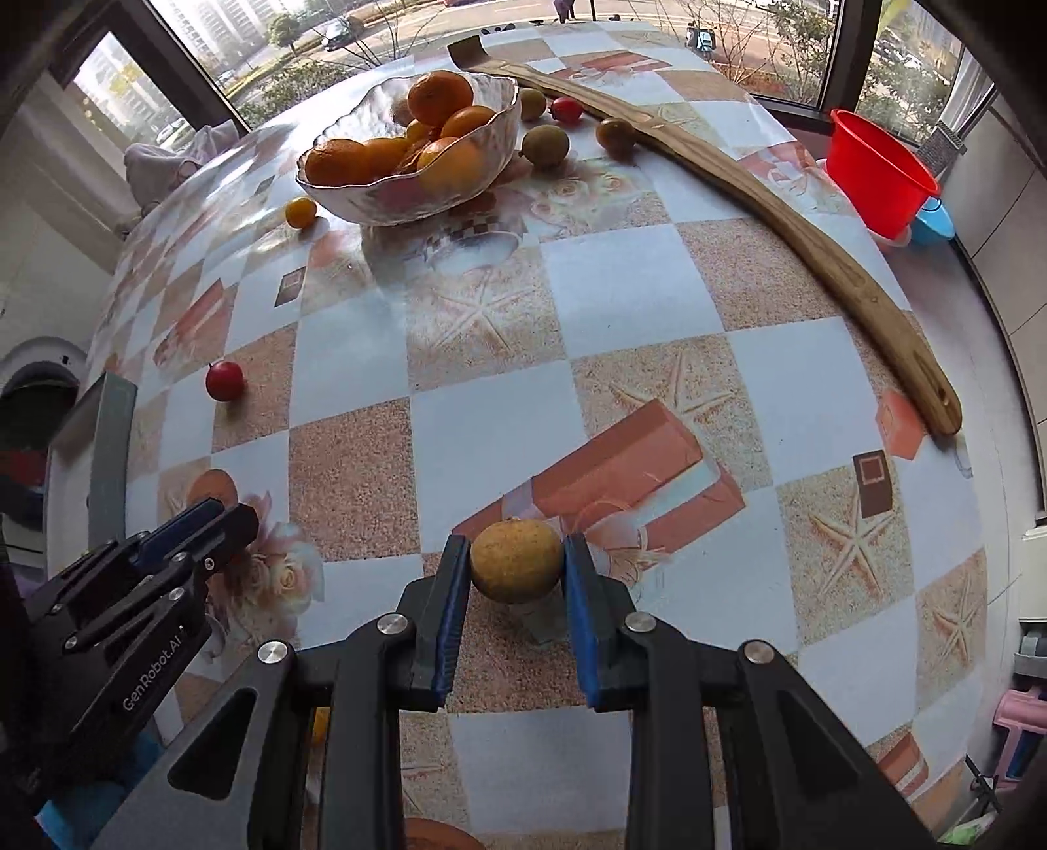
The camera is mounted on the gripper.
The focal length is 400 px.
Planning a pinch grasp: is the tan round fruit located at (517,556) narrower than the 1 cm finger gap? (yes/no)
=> No.
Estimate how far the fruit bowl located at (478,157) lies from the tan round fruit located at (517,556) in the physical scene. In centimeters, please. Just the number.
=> 16.6
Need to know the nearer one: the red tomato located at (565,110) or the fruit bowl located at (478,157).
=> fruit bowl
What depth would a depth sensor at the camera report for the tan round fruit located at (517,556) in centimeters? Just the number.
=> 10.6
